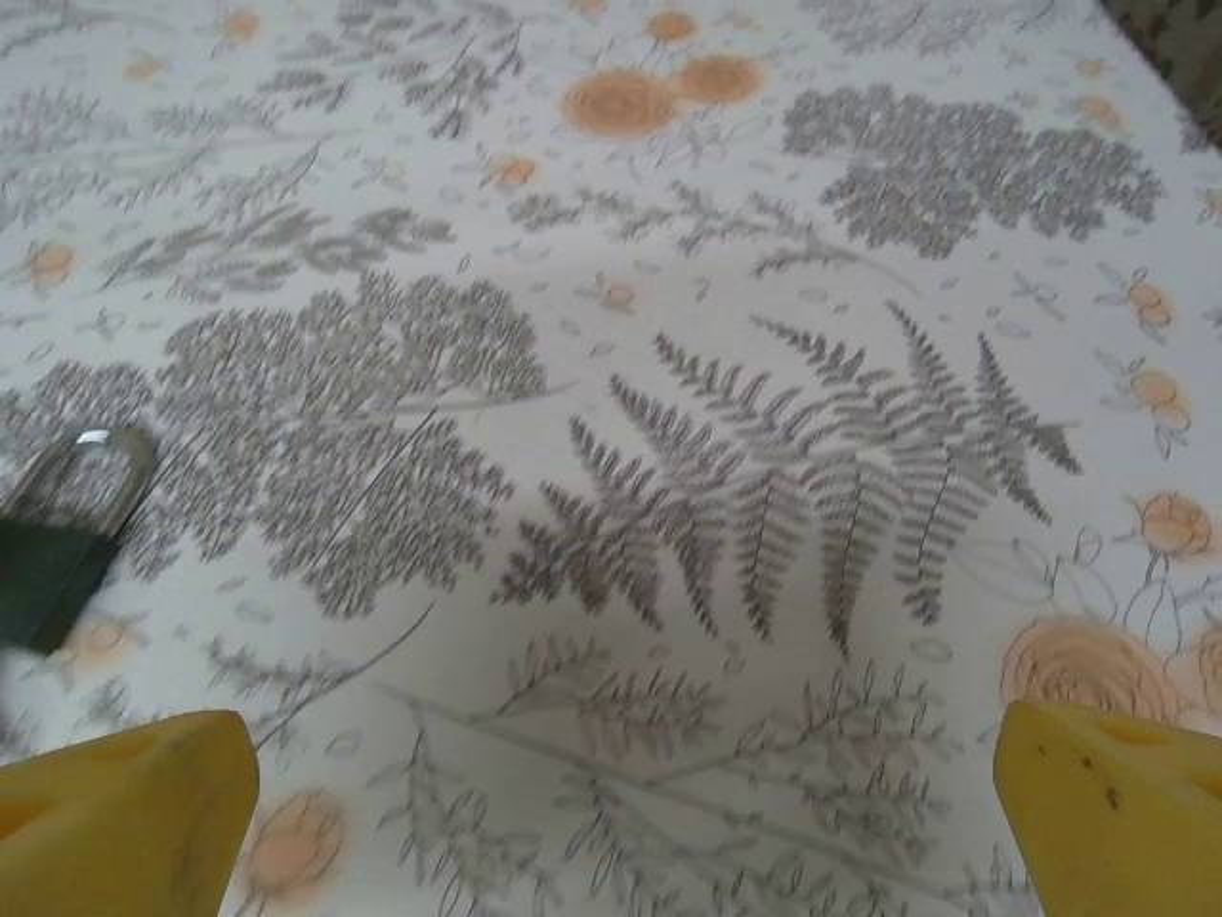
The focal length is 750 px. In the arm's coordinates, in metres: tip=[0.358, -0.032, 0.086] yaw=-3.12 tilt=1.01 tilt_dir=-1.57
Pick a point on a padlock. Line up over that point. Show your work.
Padlock: at (52, 564)
Going straight down, the gripper lands at: (617, 816)
Offset right in the picture ~ -0.130 m
Offset up in the picture ~ 0.053 m
Picture right, in the arm's axes = (cos(yaw), sin(yaw)) = (cos(-3.12), sin(-3.12)) = (-1.000, -0.022)
Picture up, in the arm's axes = (-sin(yaw), cos(yaw)) = (0.022, -1.000)
Move = offset right * picture right + offset up * picture up = -0.130 * (-1.000, -0.022) + 0.053 * (0.022, -1.000) = (0.131, -0.050) m
Target = tip + move = (0.358, -0.032) + (0.131, -0.050) = (0.489, -0.082) m
Length of the move = sqrt(0.131**2 + (-0.050)**2) = 0.140 m
Lined up to begin with (within 0.02 m)? 0.140 >= 0.02, so no
